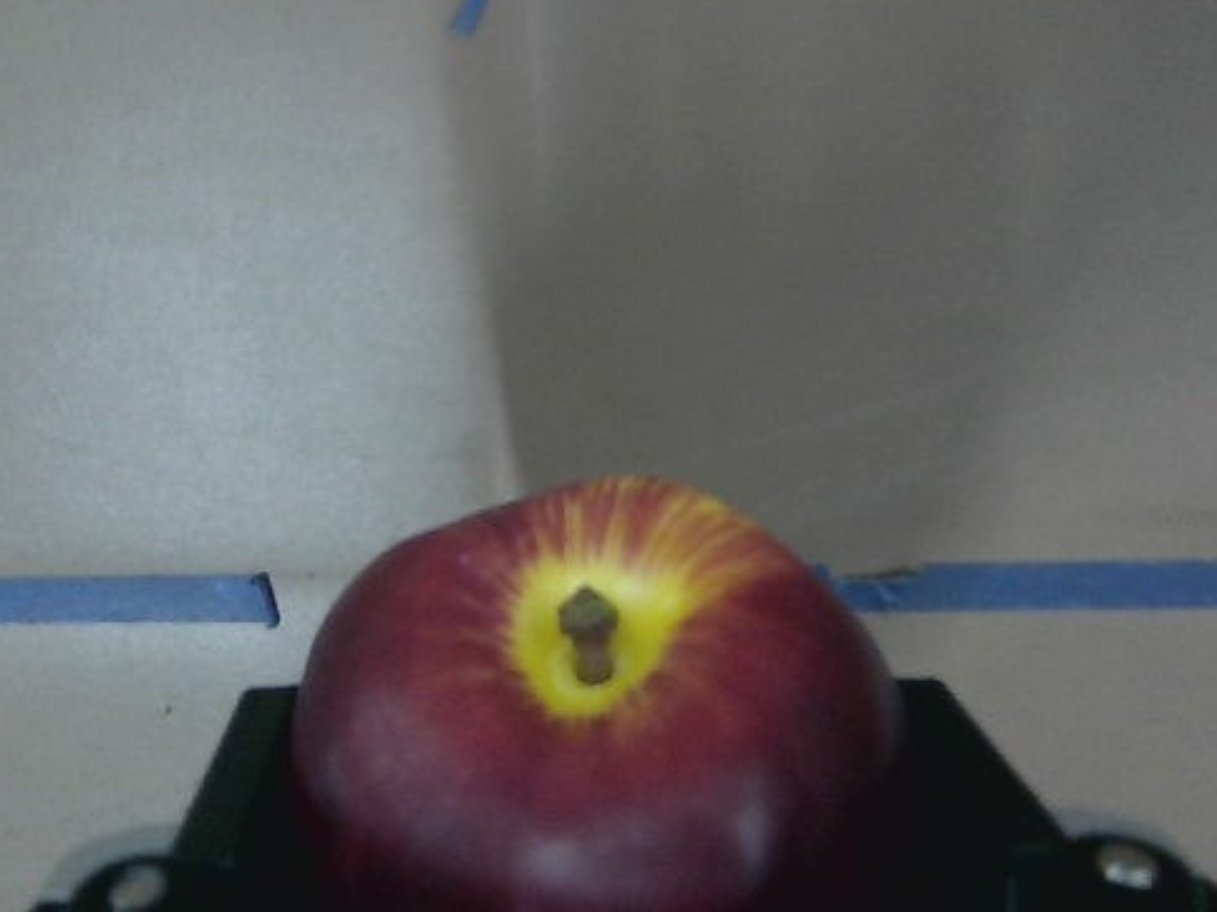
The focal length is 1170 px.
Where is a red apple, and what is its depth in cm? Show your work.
Position in the image: (588, 696)
Opposite edges: (298, 694), (895, 694)
Span in pixels = 895 - 298 = 597 px
True span ≈ 6.7 cm
Distance = focal length × true span / span in pixels = 1170 × 6.7 / 597 = 13.1 cm
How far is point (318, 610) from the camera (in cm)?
21.4
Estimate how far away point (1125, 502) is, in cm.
19.7
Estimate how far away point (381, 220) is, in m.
0.19
